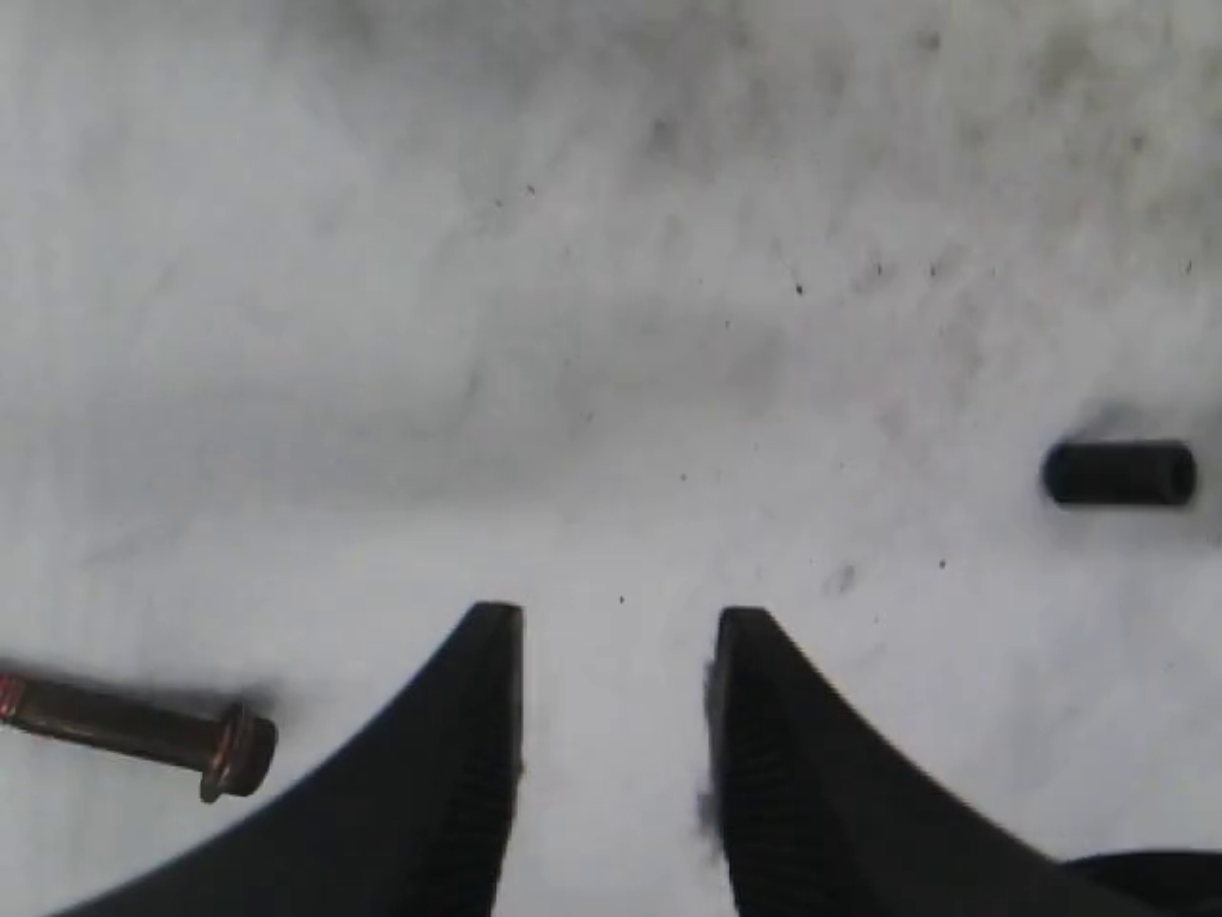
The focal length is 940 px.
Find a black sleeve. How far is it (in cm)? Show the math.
Location: (1117, 472)
Endpoints: (1118, 442), (1118, 505)
Size in the image = 505 − 442 = 63 px
Actual size ≈ 1.7 cm
Depth = focal length × actual size / size in the image = 940 × 1.7 / 63 = 25.4 cm
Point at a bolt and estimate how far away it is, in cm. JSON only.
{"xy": [134, 726], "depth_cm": 18.5}
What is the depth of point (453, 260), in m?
0.19
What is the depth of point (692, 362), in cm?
21.6
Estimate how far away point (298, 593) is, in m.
0.20
